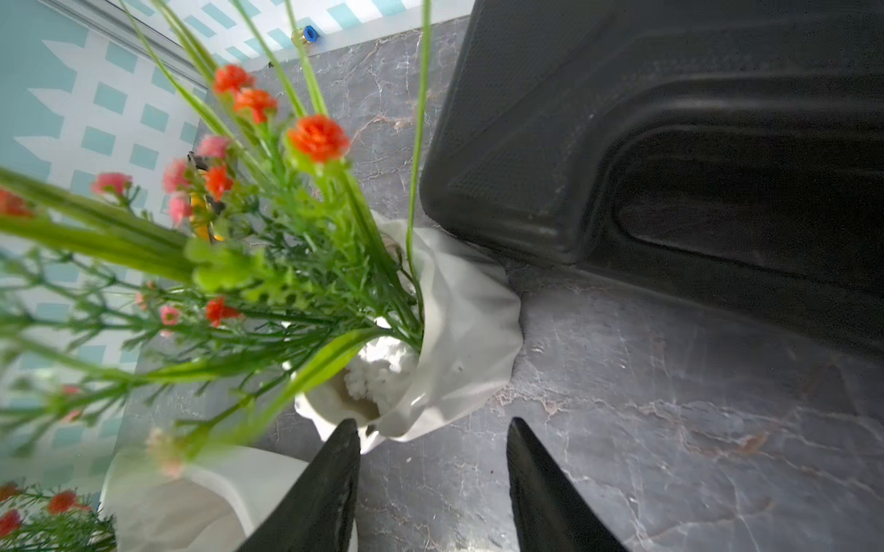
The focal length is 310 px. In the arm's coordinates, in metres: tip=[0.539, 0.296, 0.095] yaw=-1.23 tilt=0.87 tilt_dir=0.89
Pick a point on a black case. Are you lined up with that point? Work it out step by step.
Black case: pixel (669, 142)
Going straight down, the gripper lands at: (514, 409)
Offset right in the picture ≈ 0.071 m
Offset up in the picture ≈ 0.083 m
Picture right, in the arm's axes = (cos(yaw), sin(yaw)) = (cos(-1.23), sin(-1.23)) = (0.334, -0.942)
Picture up, in the arm's axes = (-sin(yaw), cos(yaw)) = (0.942, 0.334)
Move = offset right · picture right + offset up · picture up = 0.071 · (0.334, -0.942) + 0.083 · (0.942, 0.334) = (0.102, -0.039) m
Goal = tip + move = (0.539, 0.296) + (0.102, -0.039) = (0.641, 0.257) m
Length of the move = √(0.102² + (-0.039)²) = 0.109 m
Lined up (within 0.02 m)? 0.109 ≥ 0.02, so no
